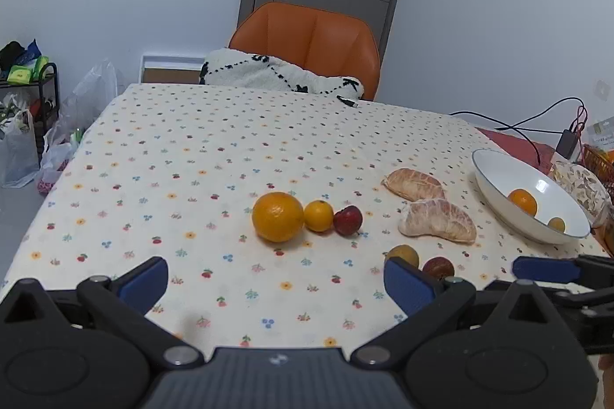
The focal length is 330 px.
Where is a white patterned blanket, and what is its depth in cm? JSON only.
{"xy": [277, 77], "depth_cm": 90.7}
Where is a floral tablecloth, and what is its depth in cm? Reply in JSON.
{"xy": [202, 152], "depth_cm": 34.5}
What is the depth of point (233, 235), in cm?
24.6
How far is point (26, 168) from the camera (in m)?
1.285
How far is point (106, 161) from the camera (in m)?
0.298
